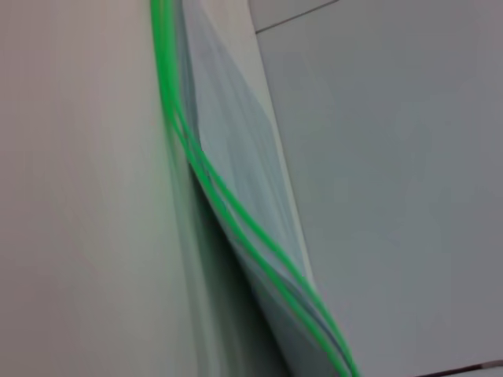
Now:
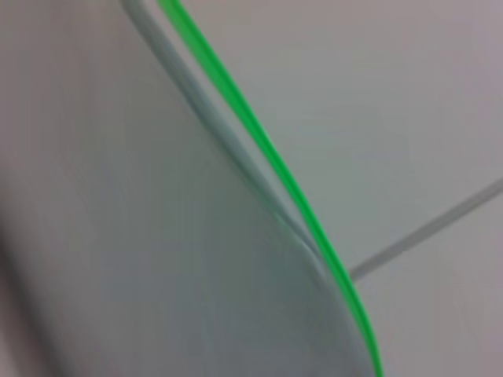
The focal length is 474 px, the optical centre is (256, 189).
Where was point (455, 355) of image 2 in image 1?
out of view
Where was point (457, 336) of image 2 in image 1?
out of view
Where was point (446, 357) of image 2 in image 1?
out of view
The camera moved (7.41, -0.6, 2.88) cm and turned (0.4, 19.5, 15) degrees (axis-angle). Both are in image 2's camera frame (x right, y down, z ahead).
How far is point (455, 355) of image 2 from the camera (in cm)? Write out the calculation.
Same point in image 1: out of view, so can't triangulate
Depth ~ 35.7 cm
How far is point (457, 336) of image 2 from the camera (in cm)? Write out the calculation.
Same point in image 1: out of view, so can't triangulate
Depth ~ 35.7 cm
